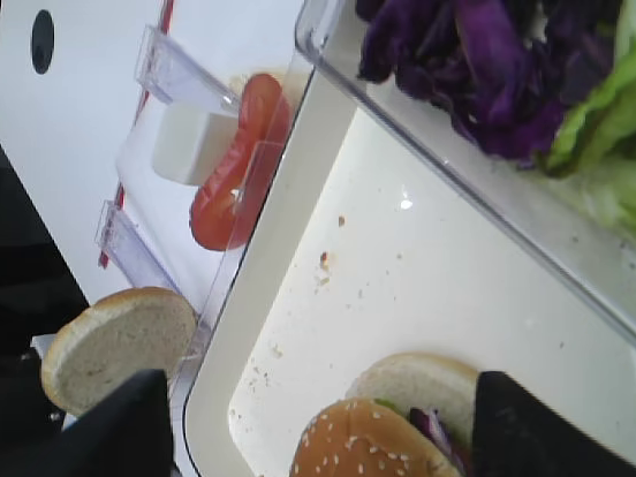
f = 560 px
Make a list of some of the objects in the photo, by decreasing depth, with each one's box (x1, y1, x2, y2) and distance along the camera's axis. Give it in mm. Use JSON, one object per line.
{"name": "clear plastic container", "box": [96, 26, 309, 409], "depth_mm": 372}
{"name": "bread bun half", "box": [40, 287, 196, 416], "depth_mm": 310}
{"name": "red tomato slice", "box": [190, 74, 292, 251], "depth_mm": 277}
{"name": "bread bun half", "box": [347, 353, 478, 447], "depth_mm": 219}
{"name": "purple cabbage", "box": [358, 0, 621, 165], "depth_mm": 180}

